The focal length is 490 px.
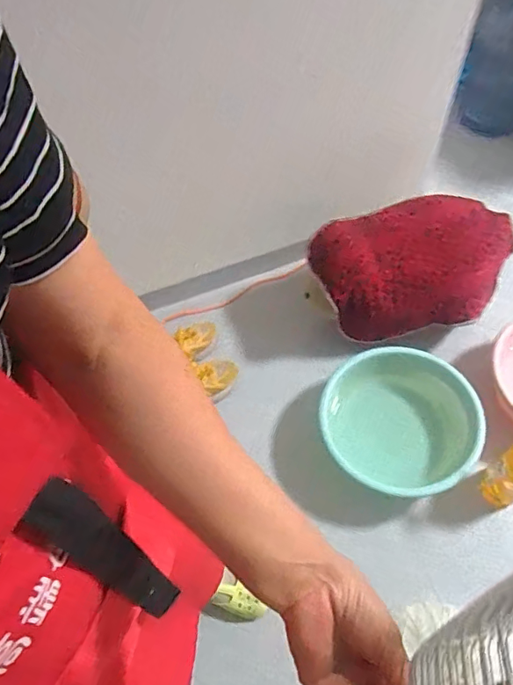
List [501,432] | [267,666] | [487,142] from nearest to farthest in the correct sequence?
1. [267,666]
2. [501,432]
3. [487,142]

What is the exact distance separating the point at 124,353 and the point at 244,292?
4.114 feet

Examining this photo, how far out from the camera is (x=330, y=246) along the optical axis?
1.326m

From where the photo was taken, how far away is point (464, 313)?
126.6 cm

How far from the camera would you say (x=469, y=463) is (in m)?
1.112

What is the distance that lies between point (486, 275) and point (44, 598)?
4.157ft

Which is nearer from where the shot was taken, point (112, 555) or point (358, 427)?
point (112, 555)

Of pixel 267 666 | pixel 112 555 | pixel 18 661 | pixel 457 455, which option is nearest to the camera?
pixel 18 661

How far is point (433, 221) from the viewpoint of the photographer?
1311mm

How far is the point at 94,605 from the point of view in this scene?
0.321 metres

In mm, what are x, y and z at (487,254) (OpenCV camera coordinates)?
(598, -222, 1260)

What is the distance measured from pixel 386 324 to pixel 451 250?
247 mm

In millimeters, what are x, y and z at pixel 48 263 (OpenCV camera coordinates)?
(-96, -35, 235)

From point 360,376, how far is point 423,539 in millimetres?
434

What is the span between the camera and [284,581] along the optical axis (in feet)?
0.935

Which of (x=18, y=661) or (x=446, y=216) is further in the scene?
(x=446, y=216)

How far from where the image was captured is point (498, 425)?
4.394ft

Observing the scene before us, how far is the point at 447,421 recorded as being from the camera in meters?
1.252

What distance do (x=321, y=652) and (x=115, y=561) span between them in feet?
0.494

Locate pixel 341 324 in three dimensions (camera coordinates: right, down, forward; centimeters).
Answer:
(24.2, -4.5, 138.0)

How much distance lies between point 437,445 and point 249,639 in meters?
0.658

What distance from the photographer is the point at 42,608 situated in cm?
27.1

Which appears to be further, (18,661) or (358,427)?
(358,427)
